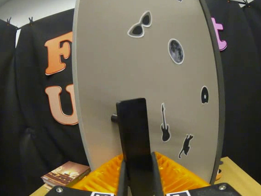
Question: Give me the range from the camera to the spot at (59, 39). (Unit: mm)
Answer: About 872 mm.

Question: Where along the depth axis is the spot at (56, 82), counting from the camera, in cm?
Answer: Looks like 89 cm.

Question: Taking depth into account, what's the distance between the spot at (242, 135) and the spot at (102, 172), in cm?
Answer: approx 105 cm

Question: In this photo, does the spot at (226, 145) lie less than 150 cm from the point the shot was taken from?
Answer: yes

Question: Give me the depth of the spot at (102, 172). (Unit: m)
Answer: Maybe 0.11 m.

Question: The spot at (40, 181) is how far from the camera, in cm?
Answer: 82 cm or so.

